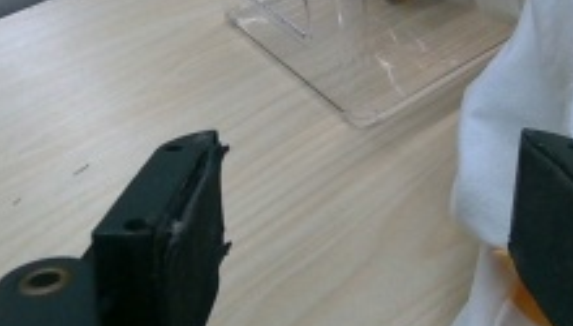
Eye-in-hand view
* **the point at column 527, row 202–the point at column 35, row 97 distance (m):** 0.317
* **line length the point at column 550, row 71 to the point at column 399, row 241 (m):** 0.110
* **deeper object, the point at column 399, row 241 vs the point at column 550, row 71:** point at column 399, row 241
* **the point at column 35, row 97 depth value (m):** 0.344
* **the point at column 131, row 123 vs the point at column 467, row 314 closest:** point at column 467, row 314
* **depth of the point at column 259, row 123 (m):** 0.299
